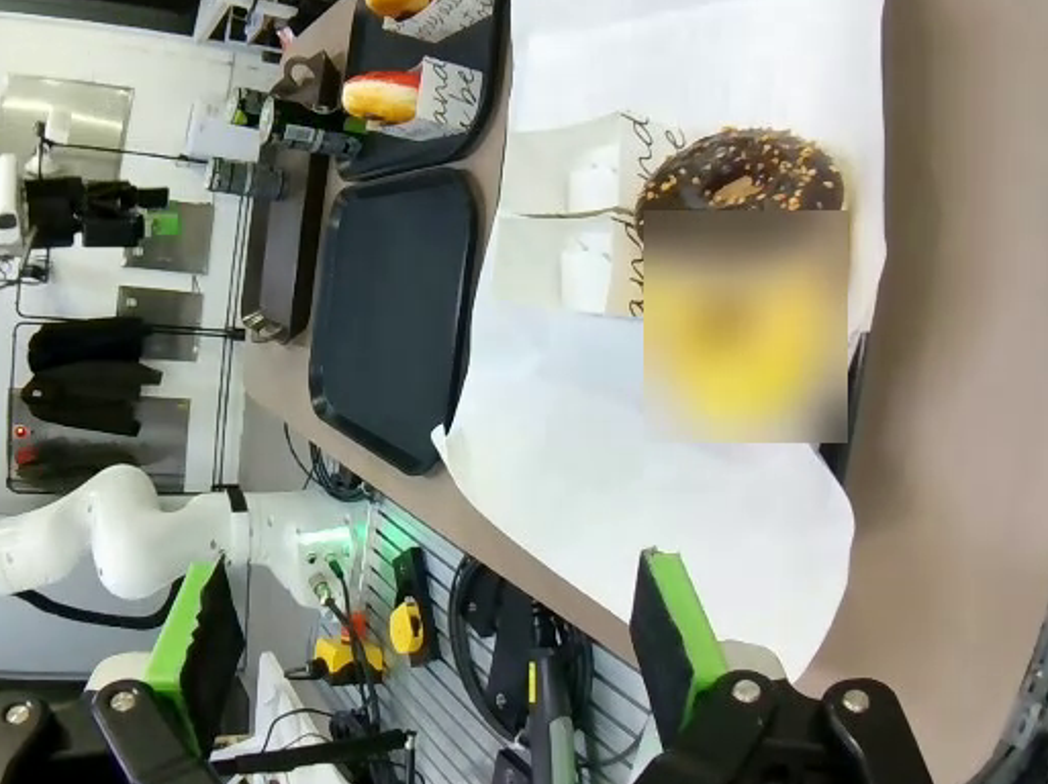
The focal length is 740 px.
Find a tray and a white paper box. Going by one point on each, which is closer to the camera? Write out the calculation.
Tray: pixel (389, 344), depth ≈ 71.1 cm
White paper box: pixel (462, 3), depth ≈ 55.6 cm
Depths: 55.6 < 71.1
Closer: white paper box
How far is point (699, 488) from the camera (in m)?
0.341
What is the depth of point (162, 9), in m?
3.442
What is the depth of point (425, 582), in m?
0.919
